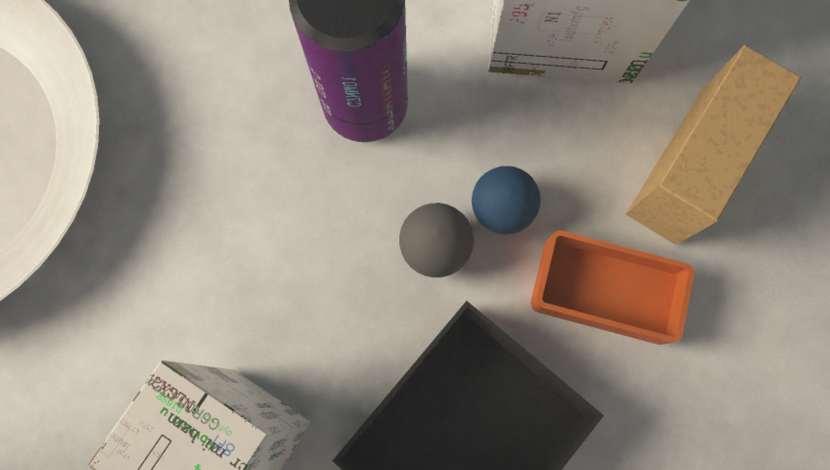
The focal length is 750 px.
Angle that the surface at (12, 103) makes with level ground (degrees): 0°
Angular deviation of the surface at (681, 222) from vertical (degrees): 0°
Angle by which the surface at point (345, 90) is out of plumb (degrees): 0°
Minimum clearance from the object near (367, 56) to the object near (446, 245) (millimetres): 53 mm
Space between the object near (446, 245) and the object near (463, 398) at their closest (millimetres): 18 mm
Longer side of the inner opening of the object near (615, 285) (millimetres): 77 mm
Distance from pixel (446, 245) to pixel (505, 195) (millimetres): 43 mm
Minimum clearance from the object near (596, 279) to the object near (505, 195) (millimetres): 13 mm
